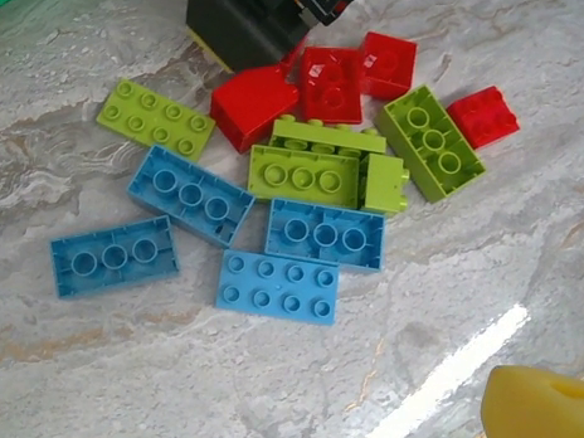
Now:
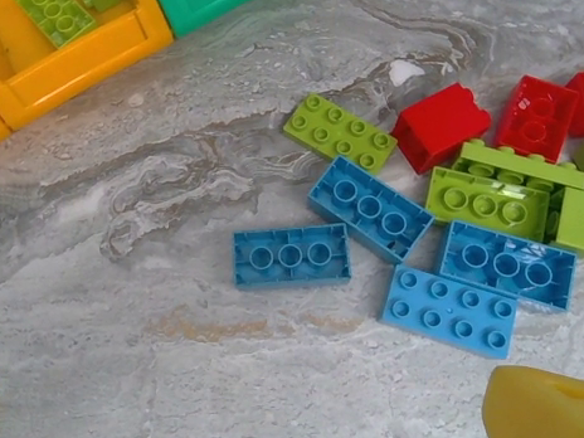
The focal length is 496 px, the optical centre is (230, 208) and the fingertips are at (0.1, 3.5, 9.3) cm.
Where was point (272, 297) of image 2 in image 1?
[105, 301]
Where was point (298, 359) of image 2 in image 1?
[140, 360]
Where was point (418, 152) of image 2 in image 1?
[234, 133]
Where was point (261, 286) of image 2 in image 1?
[89, 293]
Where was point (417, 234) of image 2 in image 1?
[241, 216]
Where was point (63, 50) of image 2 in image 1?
out of view
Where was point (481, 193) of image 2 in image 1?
[298, 166]
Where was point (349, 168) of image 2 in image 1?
[166, 156]
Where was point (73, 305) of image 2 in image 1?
out of view
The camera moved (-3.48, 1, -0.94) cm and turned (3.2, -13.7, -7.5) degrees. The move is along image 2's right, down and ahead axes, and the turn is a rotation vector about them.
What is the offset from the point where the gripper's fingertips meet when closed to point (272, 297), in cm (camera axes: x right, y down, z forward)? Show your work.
Same point in image 1: (105, 301)
Lens distortion: small
With the camera's turn undone = (105, 301) rotated by (-3.2, 13.7, 7.5) degrees = (213, 317)
Disparity in x = 213 − 272 = -59 px
Pixels from centre = 213 − 230 = -17 px
Depth = (focal length × move right − pixels from centre × move ahead) ÷ disparity = (496 × (-3.48) − (-17) × (-0.94)) ÷ (-59) = (-1726.08 − 15.98) ÷ (-59) = -1742.06 ÷ (-59) = 29.5 cm
Right of the camera = (x − centre x) × depth ÷ focal length = (272 − 230) × 29.5 ÷ 496 = 2.5 cm
Down from the camera = (y − centre y) × depth ÷ focal length = (297 − 208) × 29.5 ÷ 496 = 5.3 cm
Offset = (right, down, depth) − fingertips = (2.5, 5.3, 29.5) − (0.1, 3.5, 9.3) = (2.4, 1.8, 20.2) cm
Is that point where the fingertips would close? no
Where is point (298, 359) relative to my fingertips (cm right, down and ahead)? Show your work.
Same point in image 1: (140, 360)
Lens distortion: small
With the camera's turn undone = (140, 360) rotated by (-3.2, 13.7, 7.5) degrees = (238, 382)
Disparity in x = 238 − 298 = -60 px
Pixels from centre = 238 − 230 = 8 px
Depth = (focal length × move right − pixels from centre × move ahead) ÷ disparity = (496 × (-3.48) − 8 × (-0.94)) ÷ (-60) = (-1726.08 − (-7.52)) ÷ (-60) = -1718.56 ÷ (-60) = 28.6 cm
Right of the camera = (x − centre x) × depth ÷ focal length = (298 − 230) × 28.6 ÷ 496 = 3.9 cm
Down from the camera = (y − centre y) × depth ÷ focal length = (359 − 208) × 28.6 ÷ 496 = 8.7 cm
Offset = (right, down, depth) − fingertips = (3.9, 8.7, 28.6) − (0.1, 3.5, 9.3) = (3.8, 5.2, 19.3) cm
Is that point where the fingertips would close? no
